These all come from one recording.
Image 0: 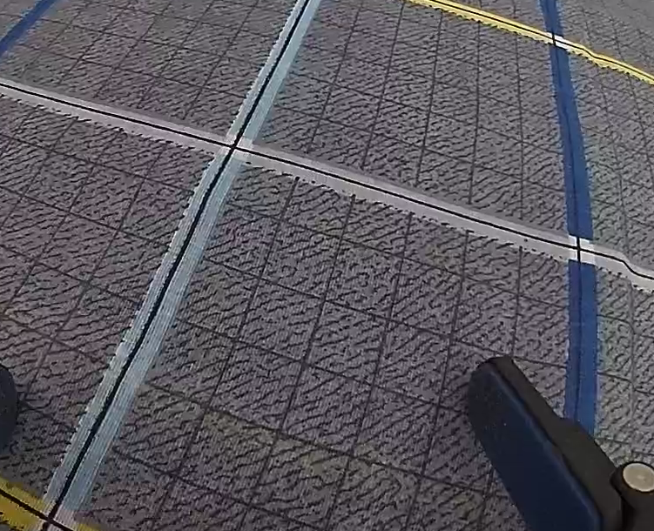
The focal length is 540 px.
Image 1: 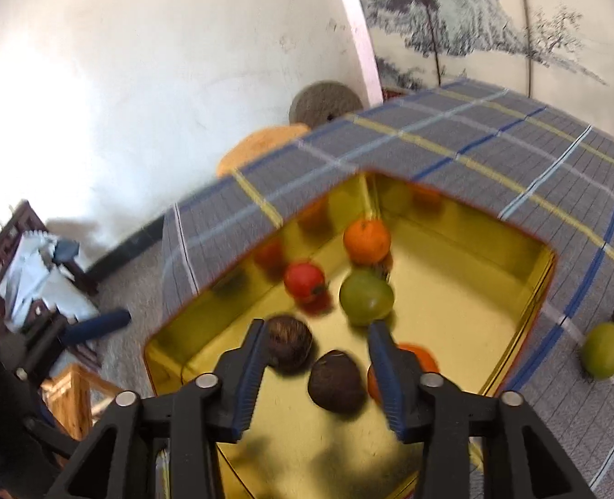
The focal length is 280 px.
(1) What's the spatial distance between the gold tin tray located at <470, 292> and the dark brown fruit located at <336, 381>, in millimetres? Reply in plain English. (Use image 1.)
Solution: Roughly 116 millimeters in a straight line.
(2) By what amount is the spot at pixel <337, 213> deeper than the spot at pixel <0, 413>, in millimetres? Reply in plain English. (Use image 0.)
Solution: Just about 49 millimeters.
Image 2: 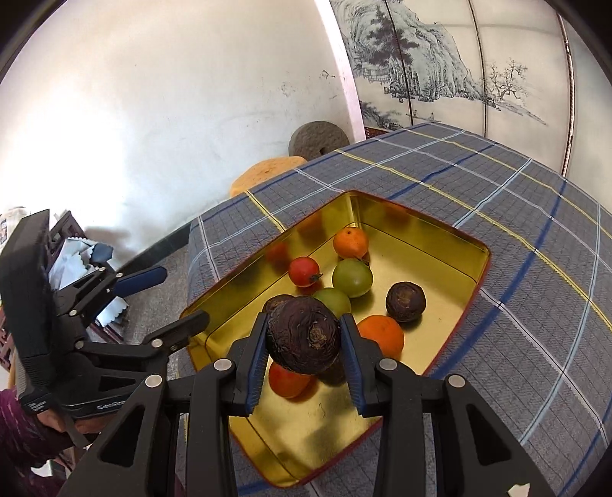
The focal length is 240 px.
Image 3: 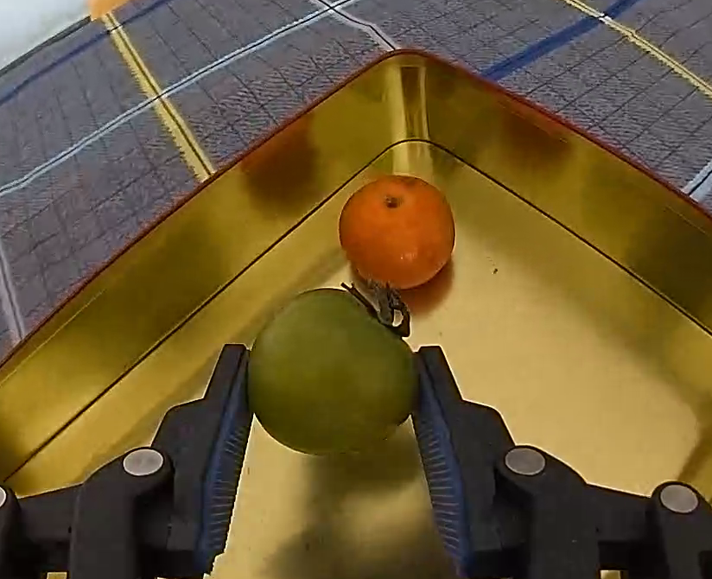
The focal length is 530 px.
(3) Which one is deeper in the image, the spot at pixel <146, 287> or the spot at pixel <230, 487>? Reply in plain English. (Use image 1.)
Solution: Looks like the spot at pixel <146, 287>.
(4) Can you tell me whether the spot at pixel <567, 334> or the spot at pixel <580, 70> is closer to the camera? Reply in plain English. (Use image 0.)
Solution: The closer one is the spot at pixel <567, 334>.
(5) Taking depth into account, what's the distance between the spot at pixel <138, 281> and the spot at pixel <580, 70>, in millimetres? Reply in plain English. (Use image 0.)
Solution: They're about 187 millimeters apart.
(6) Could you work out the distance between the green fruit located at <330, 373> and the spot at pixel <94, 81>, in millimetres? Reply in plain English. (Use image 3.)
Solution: Around 267 millimeters.
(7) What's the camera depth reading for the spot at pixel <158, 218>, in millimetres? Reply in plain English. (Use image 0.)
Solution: 135 millimeters, roughly.
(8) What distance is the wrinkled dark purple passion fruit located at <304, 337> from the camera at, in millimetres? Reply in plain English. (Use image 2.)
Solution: 97 millimeters, roughly.
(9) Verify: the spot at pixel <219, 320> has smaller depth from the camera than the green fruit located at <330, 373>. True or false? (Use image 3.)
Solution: False.
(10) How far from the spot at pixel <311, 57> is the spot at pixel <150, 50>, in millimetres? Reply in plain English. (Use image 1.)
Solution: It comes to 894 millimeters.
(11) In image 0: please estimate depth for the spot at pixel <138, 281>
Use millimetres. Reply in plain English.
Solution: Depth: 125 millimeters.
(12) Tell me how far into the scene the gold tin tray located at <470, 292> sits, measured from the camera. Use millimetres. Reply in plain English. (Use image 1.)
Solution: Its depth is about 177 millimeters.
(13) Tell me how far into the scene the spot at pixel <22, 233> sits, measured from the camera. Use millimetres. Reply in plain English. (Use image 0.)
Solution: The spot at pixel <22, 233> sits about 127 millimeters away.
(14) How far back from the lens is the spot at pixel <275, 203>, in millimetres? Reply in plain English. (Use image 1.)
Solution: The depth is 325 millimeters.
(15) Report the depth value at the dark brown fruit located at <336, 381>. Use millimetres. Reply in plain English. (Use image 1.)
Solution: I'd estimate 140 millimeters.
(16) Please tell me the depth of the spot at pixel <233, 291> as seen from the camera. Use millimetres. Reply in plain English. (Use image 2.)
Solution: Estimated at 225 millimeters.
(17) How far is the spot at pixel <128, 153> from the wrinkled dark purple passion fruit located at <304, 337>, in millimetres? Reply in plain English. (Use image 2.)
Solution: Approximately 1690 millimeters.
